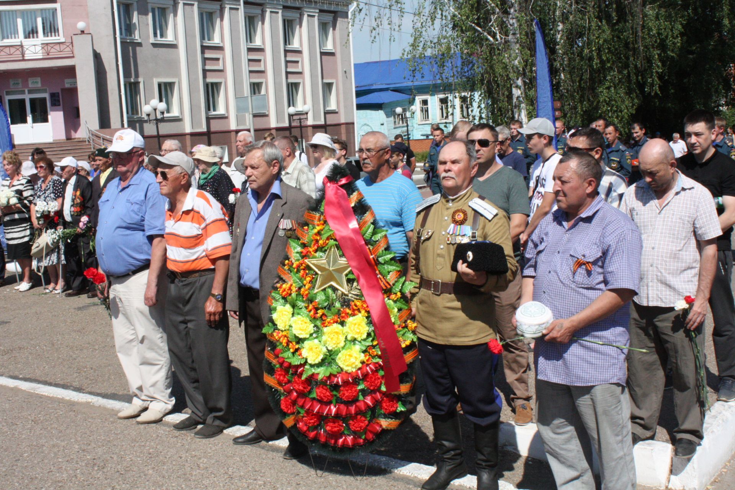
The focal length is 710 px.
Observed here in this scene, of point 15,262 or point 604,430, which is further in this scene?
point 15,262

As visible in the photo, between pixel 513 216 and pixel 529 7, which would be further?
pixel 529 7

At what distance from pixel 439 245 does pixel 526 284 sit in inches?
20.7

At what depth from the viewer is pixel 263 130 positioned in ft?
129

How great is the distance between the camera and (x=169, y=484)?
4492 mm

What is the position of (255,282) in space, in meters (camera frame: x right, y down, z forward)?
(-0.77, 0.26, 4.84)

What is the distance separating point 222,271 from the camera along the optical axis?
5.10m

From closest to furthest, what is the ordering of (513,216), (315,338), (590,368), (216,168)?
(590,368), (315,338), (513,216), (216,168)

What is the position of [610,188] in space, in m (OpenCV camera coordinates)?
(1.76, -0.41, 5.12)

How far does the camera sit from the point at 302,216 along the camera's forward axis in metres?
4.88

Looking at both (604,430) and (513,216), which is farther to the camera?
(513,216)

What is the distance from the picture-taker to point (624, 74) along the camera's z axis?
18906 millimetres

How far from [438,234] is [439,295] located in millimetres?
347

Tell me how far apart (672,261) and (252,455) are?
3.02 metres

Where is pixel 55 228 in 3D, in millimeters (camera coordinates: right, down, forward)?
(-4943, -258, 11195)

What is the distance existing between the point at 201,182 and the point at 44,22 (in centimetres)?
3085

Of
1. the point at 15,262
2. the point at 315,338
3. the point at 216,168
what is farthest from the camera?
the point at 15,262

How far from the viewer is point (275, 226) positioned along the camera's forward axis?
481 centimetres

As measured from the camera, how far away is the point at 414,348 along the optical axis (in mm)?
4320

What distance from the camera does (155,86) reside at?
34.2 m

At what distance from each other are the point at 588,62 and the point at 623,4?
5.98 ft

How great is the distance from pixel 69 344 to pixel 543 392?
631 cm

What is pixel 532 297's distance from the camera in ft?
12.7
